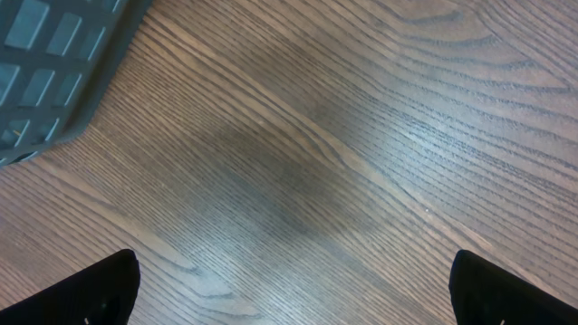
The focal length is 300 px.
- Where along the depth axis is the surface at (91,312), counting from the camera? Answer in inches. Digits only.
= 2.9
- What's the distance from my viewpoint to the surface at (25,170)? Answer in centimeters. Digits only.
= 26.8
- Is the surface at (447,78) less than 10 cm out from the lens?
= No.
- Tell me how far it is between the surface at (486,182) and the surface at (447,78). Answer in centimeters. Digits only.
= 8.5
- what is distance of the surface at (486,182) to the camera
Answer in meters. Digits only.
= 0.221
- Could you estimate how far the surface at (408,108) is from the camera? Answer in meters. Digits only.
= 0.221
